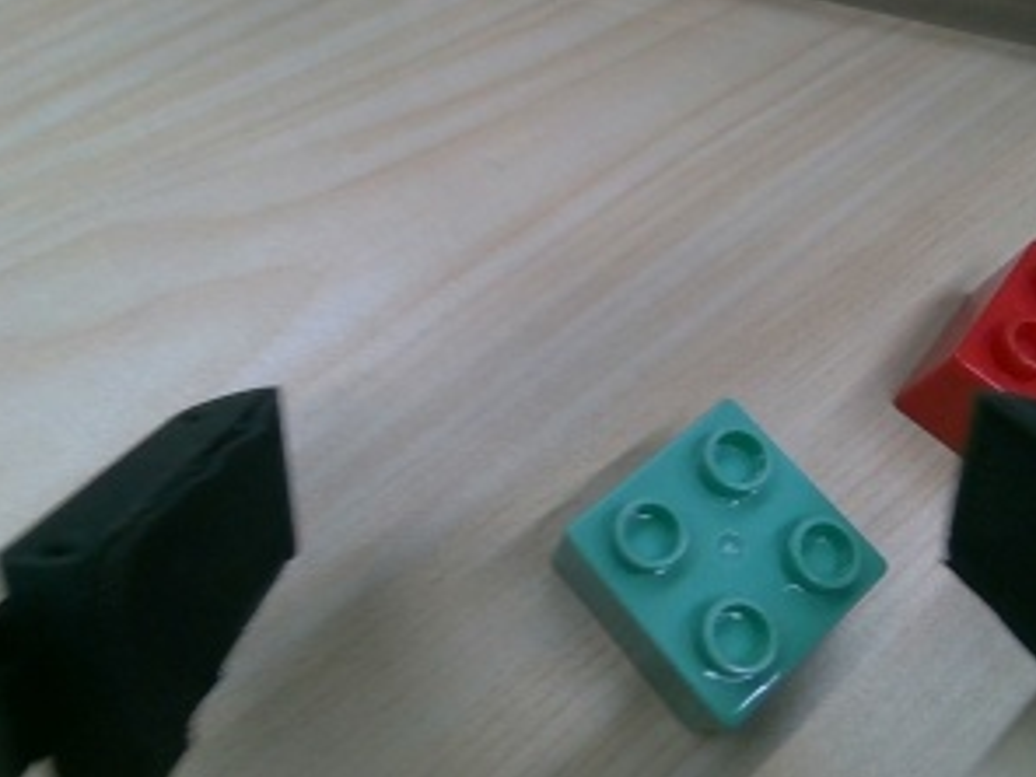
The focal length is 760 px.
Width-wise, the teal brick at (719, 565) comes in at 4 cm.
